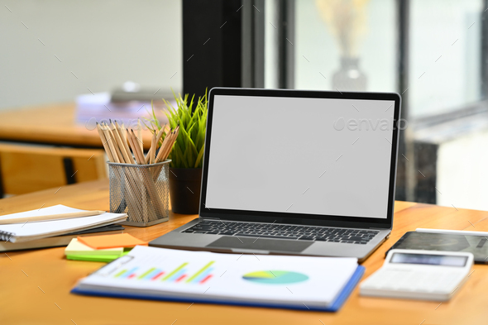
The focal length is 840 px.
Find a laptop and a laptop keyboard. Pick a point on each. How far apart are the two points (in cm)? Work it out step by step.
Laptop: pixel (295, 174), depth ≈ 126.1 cm
Laptop keyboard: pixel (284, 231), depth ≈ 119.1 cm
Difference in the image plane ≈ 8.3 cm
Depth difference = 126.1 - 119.1 = 7.0 cm
Total distance = √(difference in the image plane² + depth difference²) = √(8.3² + 7.0²) = 10.9 cm
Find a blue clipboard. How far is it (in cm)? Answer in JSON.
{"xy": [329, 308], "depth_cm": 91.3}
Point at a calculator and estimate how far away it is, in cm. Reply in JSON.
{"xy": [419, 274], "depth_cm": 98.3}
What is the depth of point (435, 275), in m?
0.98
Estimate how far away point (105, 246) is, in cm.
110.9
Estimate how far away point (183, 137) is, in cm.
135.1
